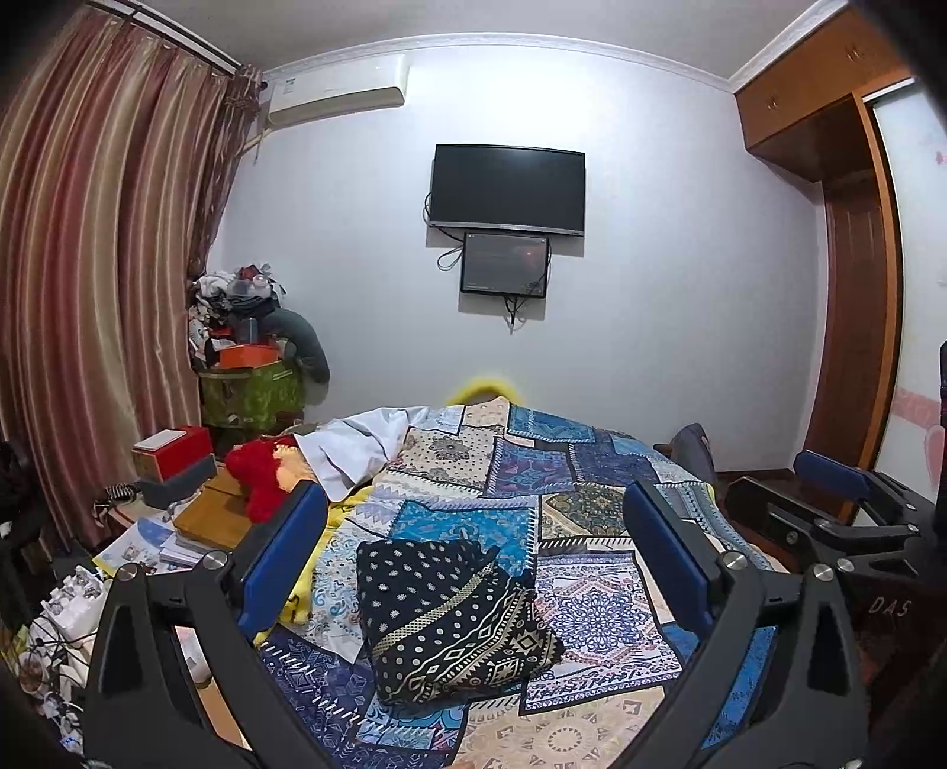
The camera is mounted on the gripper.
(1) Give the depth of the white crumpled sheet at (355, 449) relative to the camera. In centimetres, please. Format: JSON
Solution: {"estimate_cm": 87}
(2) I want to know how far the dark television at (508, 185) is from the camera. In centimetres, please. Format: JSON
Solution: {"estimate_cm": 157}
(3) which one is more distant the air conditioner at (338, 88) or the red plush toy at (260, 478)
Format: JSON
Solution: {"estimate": "air conditioner"}
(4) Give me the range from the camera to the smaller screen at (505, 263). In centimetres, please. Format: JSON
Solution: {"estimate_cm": 164}
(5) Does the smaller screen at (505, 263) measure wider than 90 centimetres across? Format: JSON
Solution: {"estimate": false}
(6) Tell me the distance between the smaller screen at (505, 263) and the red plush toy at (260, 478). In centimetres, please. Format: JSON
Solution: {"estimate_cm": 139}
